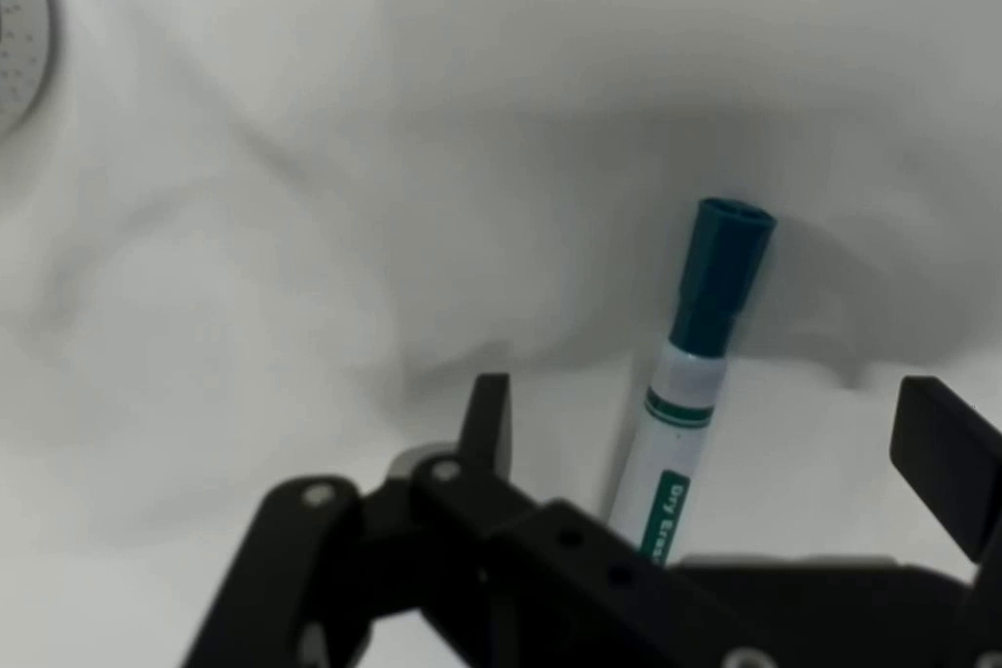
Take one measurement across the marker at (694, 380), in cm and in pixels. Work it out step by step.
Physical size: about 1.7 cm
Opposite edges: (654, 368), (720, 389)
Apparent size = sqrt((720 - 654)^2 + (389 - 368)^2) = 69 px
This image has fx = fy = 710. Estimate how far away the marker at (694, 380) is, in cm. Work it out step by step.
Distance = focal length * physical size / apparent size = 710 * 1.7 / 69 = 17.5 cm
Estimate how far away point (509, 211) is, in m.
0.173
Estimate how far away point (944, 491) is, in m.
0.139
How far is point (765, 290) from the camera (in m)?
0.174
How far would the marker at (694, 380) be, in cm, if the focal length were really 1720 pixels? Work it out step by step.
Distance = focal length * physical size / apparent size = 1720 * 1.7 / 69 = 42.4 cm
